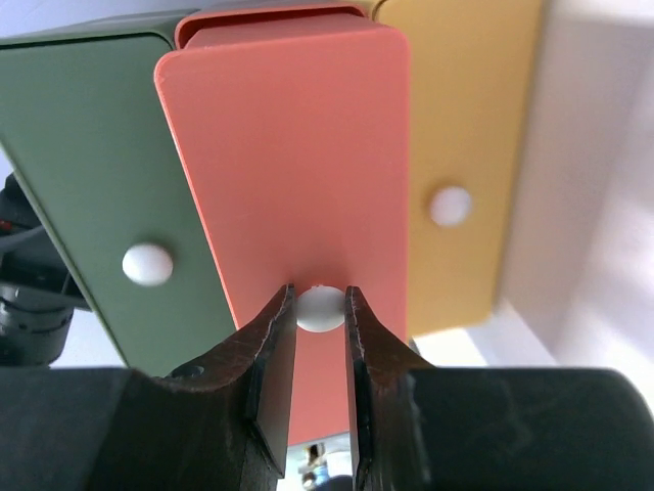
**Question:** what is distance of the white knob at pixel <322, 308> to the camera
**Answer:** The white knob at pixel <322, 308> sits about 116 mm away.

**Question:** Is pixel <322, 178> in excess of 200 mm from the lens?
**Answer:** no

**Question:** Give me the depth of pixel <81, 218>.
**Answer:** 176 mm or so.

**Question:** Would you say pixel <218, 116> is behind pixel <38, 102>, depth-wise, from the camera's view?
**Answer:** no

**Question:** Tell me the distance from the camera to pixel <497, 309>.
**Answer:** Its depth is about 249 mm.

**Question:** which is nearer, pixel <118, 161> or pixel <371, 115>
**Answer:** Should be pixel <371, 115>.

